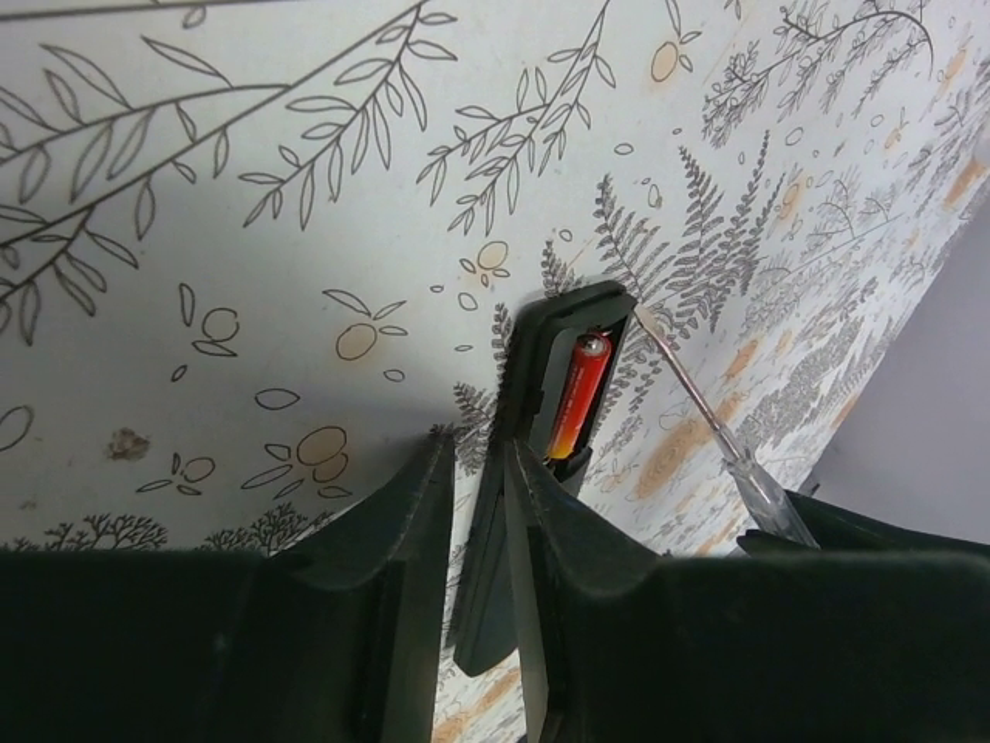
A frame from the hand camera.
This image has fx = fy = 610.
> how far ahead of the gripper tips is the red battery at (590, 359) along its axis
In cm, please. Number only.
1.9
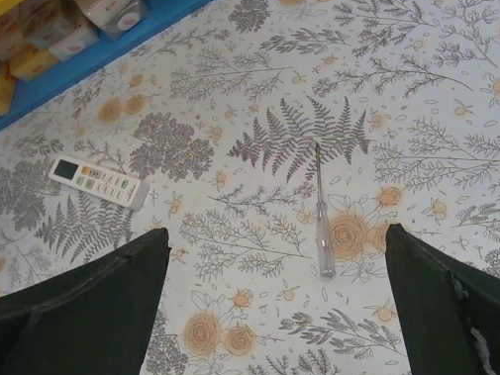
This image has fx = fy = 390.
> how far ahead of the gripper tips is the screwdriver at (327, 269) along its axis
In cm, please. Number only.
9.1
